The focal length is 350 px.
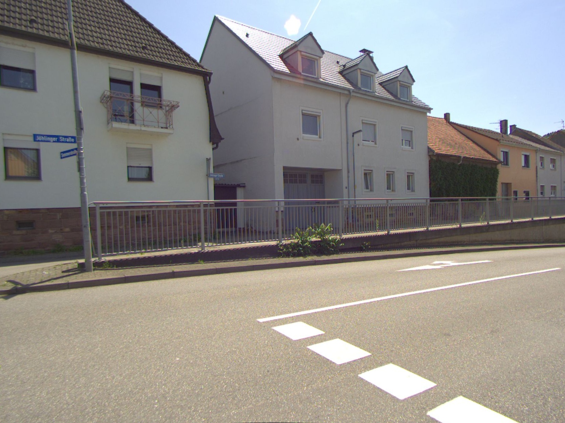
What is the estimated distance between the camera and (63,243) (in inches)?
470

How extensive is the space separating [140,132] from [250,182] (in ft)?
21.6

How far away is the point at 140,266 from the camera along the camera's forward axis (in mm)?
7716

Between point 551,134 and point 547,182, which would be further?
point 551,134

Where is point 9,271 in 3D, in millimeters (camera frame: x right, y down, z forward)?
(-5674, 1201, 7119)

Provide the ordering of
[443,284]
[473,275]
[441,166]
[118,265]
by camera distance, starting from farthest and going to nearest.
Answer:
[441,166], [473,275], [118,265], [443,284]

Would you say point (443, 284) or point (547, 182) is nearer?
point (443, 284)

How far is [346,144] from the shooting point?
20396 millimetres

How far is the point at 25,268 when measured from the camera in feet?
26.8

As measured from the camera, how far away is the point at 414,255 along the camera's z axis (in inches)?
474

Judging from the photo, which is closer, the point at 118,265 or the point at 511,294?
the point at 511,294

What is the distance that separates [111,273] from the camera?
7.10 metres

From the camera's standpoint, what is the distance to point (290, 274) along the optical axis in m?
8.04

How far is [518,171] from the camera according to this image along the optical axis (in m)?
35.3

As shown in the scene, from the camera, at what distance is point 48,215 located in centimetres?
1168

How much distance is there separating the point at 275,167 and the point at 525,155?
105ft

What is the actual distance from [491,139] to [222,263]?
3250 centimetres

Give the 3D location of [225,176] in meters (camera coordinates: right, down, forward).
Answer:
(-3.38, -1.98, 20.41)

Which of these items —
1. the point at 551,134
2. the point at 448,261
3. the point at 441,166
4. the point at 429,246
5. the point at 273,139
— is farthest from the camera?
the point at 551,134

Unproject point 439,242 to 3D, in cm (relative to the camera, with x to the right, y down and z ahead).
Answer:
(690, 132, 1537)

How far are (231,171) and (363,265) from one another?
12194 millimetres

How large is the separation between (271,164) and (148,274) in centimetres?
1083

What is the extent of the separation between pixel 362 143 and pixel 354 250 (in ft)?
37.2
